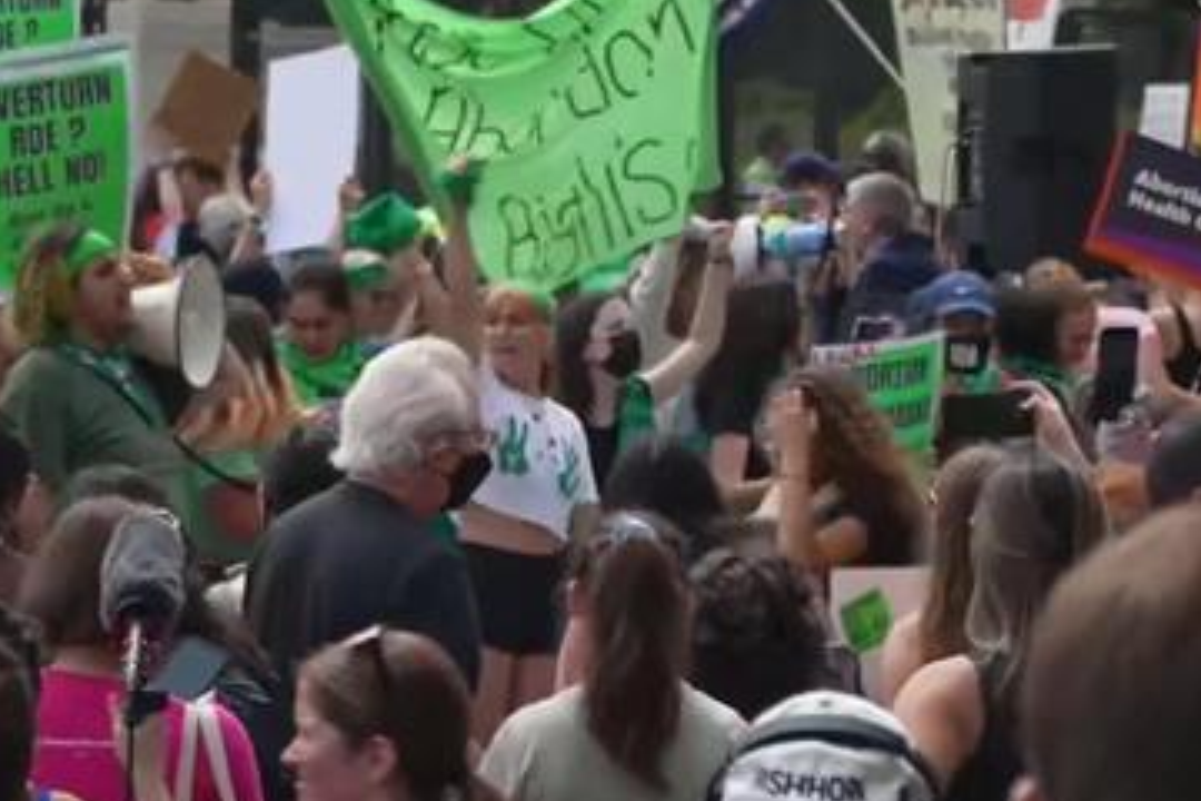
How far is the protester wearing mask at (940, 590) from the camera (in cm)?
682.4
